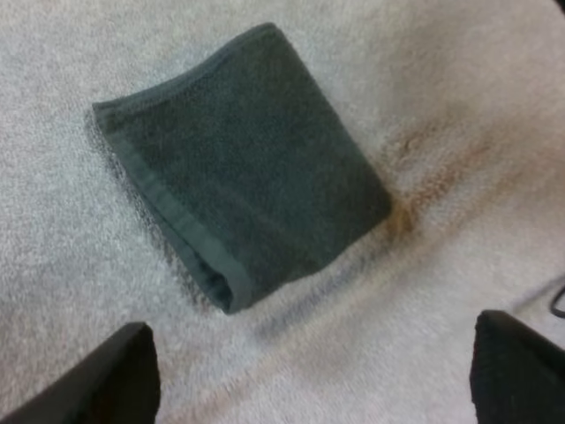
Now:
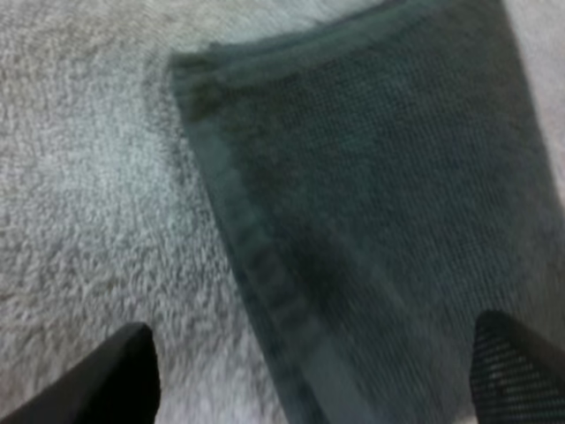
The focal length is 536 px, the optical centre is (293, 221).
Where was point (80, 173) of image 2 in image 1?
[57, 180]
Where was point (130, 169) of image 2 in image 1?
[85, 173]
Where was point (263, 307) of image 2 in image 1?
[182, 239]
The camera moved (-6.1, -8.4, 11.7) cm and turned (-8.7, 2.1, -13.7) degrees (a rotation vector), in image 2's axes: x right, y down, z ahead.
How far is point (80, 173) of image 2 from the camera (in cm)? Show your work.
Match in image 1: (57, 180)
Lens distortion: small
Without the rotation = (57, 180) rotated by (8.7, -2.1, 13.7) degrees = (53, 35)
Disparity in y = 35 - 173 = -138 px
Pixels from centre = 35 - 221 = -186 px
Depth = (focal length * move down - pixels from centre * move ahead) / disparity = (536 * (-8.4) - (-186) * 11.7) / (-138) = (-4502.4 - (-2176.2)) / (-138) = -2326.2 / (-138) = 16.9 cm
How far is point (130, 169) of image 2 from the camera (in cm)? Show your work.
Match in image 1: (85, 173)
Lens distortion: small
Without the rotation = (85, 173) rotated by (8.7, -2.1, 13.7) degrees = (83, 35)
Disparity in y = 35 - 169 = -134 px
Pixels from centre = 35 - 221 = -186 px
Depth = (focal length * move down - pixels from centre * move ahead) / disparity = (536 * (-8.4) - (-186) * 11.7) / (-134) = (-4502.4 - (-2176.2)) / (-134) = -2326.2 / (-134) = 17.4 cm
